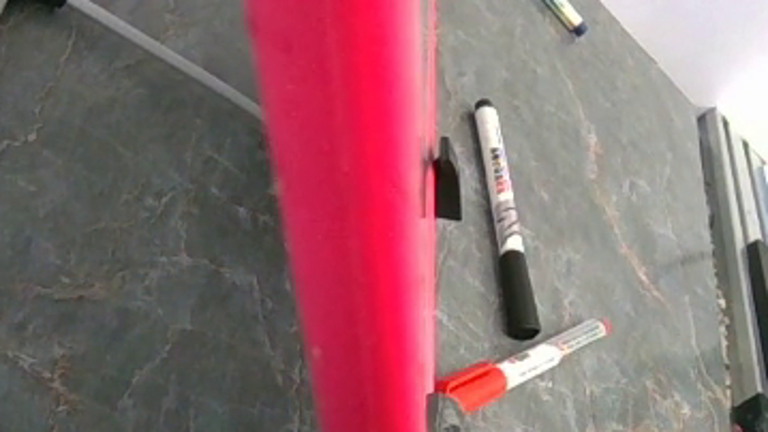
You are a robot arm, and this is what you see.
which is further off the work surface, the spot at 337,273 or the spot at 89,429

spot at 337,273

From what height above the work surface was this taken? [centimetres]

17.9

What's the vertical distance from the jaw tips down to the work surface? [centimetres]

8.8

